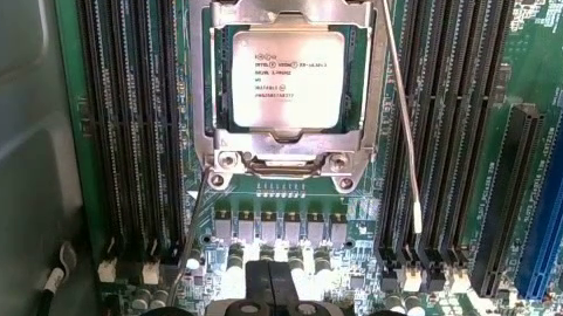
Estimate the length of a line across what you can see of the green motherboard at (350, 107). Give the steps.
Actual size ≈ 20.4 cm
Edge pixels: (70, 107), (562, 107)
Size in pixels = 562 - 70 = 492 px
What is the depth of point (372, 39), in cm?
17.6
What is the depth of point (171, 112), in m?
0.193
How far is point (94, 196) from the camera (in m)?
0.214
